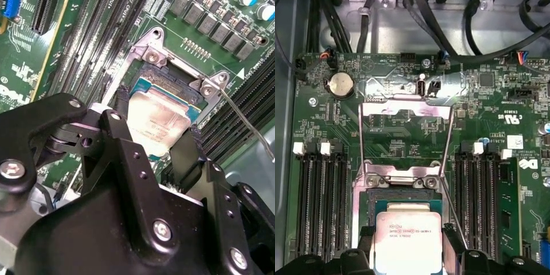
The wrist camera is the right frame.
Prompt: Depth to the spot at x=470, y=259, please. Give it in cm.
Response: The spot at x=470, y=259 sits about 10.3 cm away.

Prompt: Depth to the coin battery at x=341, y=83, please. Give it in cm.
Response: The coin battery at x=341, y=83 sits about 18.8 cm away.

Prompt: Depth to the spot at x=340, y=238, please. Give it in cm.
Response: The spot at x=340, y=238 sits about 17.7 cm away.

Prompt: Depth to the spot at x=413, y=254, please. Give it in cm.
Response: The spot at x=413, y=254 sits about 14.8 cm away.

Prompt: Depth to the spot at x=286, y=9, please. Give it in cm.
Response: The spot at x=286, y=9 sits about 17.5 cm away.

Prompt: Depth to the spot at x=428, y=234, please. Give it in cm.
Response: The spot at x=428, y=234 sits about 15.0 cm away.

